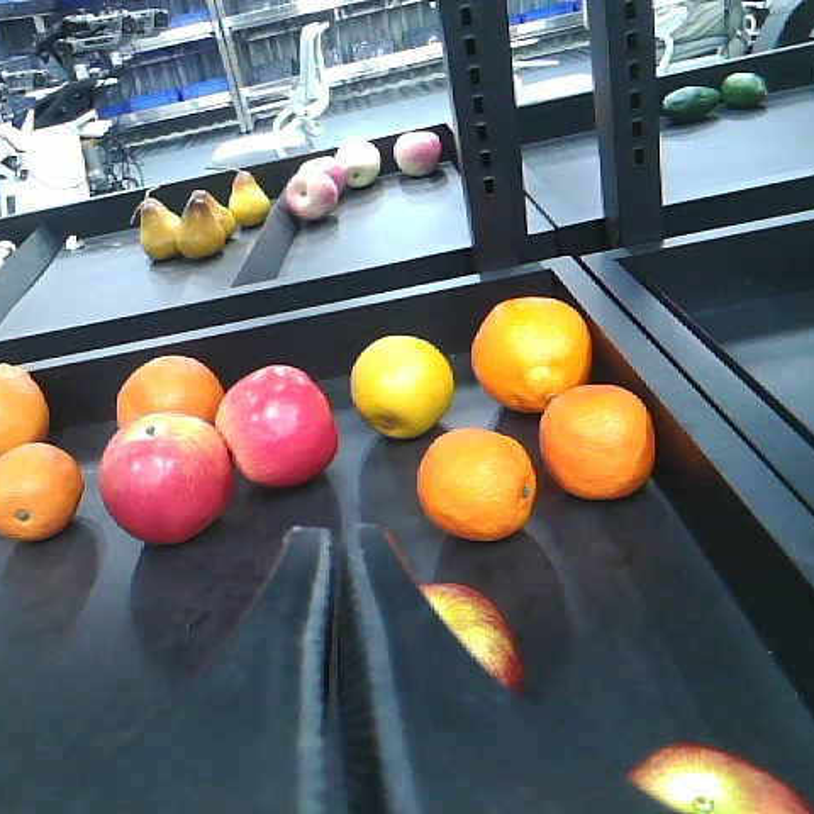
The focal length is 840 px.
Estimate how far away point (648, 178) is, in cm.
77.0
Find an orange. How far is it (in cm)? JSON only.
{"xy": [475, 473], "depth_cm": 51.7}
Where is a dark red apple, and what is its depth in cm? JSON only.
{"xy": [167, 465], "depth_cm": 58.4}
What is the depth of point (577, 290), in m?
0.72
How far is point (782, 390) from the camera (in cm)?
64.0
